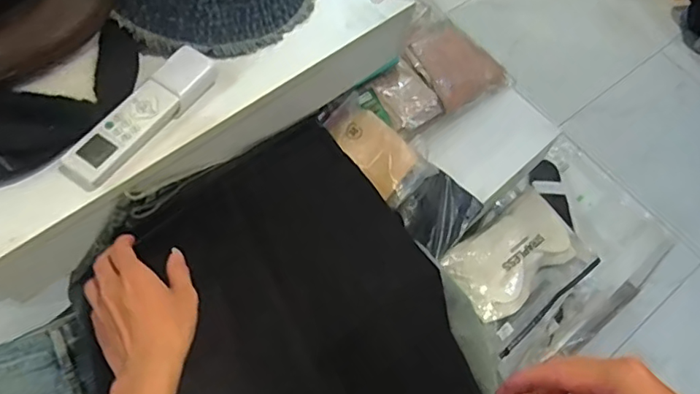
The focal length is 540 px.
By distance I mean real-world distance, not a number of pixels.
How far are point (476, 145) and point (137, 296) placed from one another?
666mm

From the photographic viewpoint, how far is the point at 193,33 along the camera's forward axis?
2.153 feet

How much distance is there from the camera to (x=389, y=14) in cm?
73.2

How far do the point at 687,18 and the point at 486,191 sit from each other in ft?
5.146

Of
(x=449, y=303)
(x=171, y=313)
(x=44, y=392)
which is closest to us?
(x=171, y=313)

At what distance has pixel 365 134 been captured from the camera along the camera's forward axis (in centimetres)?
88.5

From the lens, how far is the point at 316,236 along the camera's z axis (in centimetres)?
80.7

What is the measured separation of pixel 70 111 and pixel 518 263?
0.776 meters

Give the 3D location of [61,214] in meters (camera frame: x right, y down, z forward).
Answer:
(-0.293, 0.018, 0.569)

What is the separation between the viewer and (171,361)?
1.484 ft

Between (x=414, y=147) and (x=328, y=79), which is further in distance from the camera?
(x=414, y=147)

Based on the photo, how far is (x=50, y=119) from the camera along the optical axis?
572 mm

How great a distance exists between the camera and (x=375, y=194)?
0.809 m

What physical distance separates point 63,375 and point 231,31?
47.3cm

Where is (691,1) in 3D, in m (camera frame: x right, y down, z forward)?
(1.258, -0.718, 1.953)

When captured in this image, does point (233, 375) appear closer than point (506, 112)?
Yes

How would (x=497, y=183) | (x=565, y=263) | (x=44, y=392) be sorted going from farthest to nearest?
(x=565, y=263)
(x=497, y=183)
(x=44, y=392)

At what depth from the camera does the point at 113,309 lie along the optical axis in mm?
481

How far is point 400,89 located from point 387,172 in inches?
7.15

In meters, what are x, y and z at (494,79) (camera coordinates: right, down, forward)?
(0.279, -0.227, 1.040)

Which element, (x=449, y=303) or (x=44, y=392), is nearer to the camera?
(x=44, y=392)

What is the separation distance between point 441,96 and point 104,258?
0.634 m

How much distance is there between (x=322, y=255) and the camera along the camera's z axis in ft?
2.651
